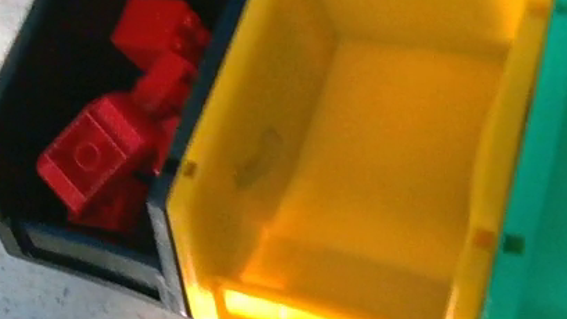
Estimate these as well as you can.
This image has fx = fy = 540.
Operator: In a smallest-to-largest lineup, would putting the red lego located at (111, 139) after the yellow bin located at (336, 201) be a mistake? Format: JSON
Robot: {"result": "yes"}
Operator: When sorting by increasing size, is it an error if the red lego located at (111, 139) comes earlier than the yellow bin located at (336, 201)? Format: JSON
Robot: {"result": "no"}
